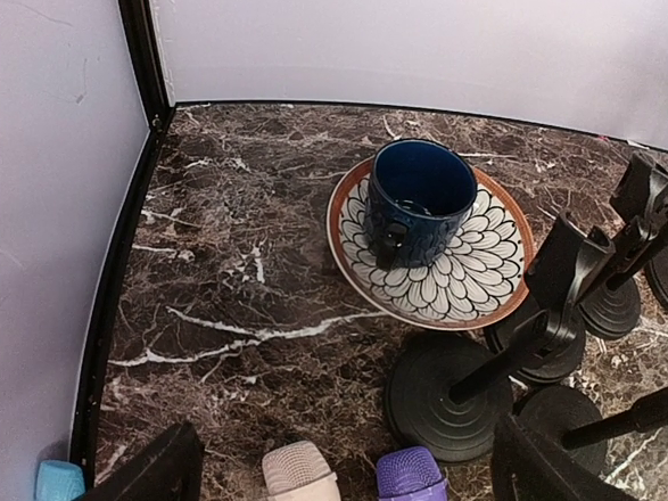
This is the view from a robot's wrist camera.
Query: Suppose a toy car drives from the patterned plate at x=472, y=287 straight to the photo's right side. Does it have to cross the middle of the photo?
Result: No.
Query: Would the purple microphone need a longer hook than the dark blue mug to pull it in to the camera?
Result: No.
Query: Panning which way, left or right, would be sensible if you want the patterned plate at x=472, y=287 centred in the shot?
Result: Right.
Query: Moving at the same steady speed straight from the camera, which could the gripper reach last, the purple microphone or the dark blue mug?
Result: The dark blue mug.
